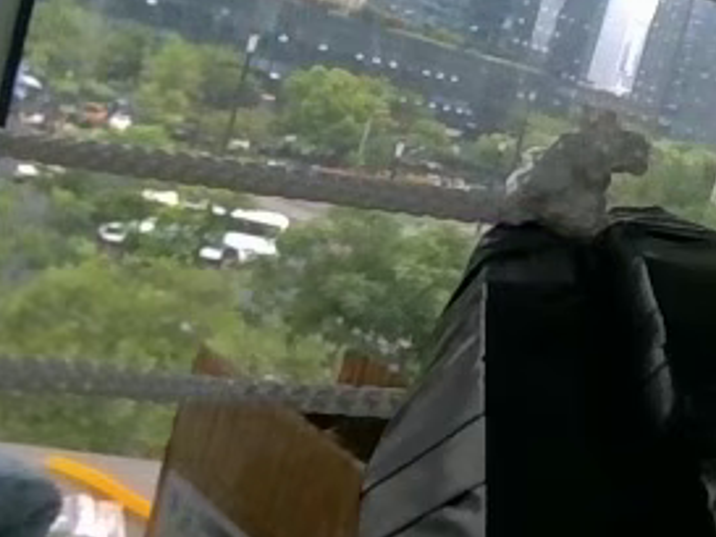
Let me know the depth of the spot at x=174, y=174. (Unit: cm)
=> Close to 14.1 cm.
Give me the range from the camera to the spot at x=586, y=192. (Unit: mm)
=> Around 87 mm.
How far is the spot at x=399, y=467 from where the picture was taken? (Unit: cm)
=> 6.7 cm or so.
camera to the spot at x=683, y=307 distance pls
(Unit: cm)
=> Around 6.7 cm.
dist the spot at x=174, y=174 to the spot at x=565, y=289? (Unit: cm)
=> They're about 7.6 cm apart.
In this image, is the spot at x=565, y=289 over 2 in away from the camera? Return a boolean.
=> true
